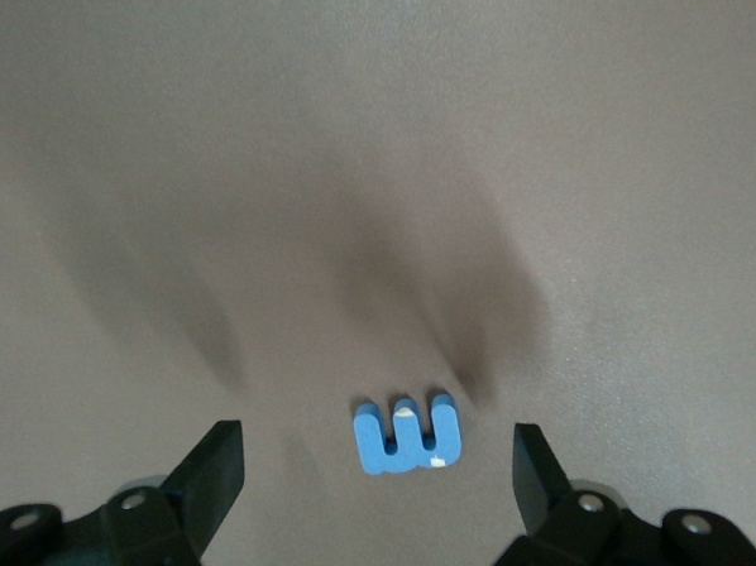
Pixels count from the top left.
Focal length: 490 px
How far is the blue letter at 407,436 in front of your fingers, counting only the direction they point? 8 millimeters
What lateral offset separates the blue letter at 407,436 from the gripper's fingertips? right by 10 millimeters
